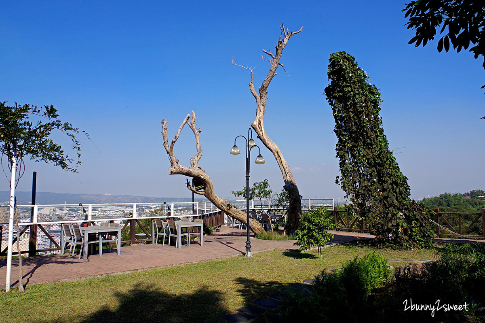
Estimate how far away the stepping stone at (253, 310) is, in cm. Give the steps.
Endpoints: (239, 307), (264, 312)
Physical size: about 31.4 cm
Size in pixels = sqrt((264 - 239)^2 + (312 - 307)^2) = 25 px
Focal length: about 330 px
Depth = focal length * physical size / size in pixels = 330 * 31.4 / 25 = 414.5 cm
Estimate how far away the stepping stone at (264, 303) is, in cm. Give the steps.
Endpoints: (252, 303), (280, 303)
Physical size: about 37.3 cm
Size in pixels = 280 - 252 = 28 px
Depth = focal length * physical size / size in pixels = 330 * 37.3 / 28 = 439.6 cm
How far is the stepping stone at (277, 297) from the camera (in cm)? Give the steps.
Endpoints: (267, 296), (284, 296)
Physical size: about 24.9 cm
Size in pixels = 284 - 267 = 17 px
Depth = focal length * physical size / size in pixels = 330 * 24.9 / 17 = 483.4 cm
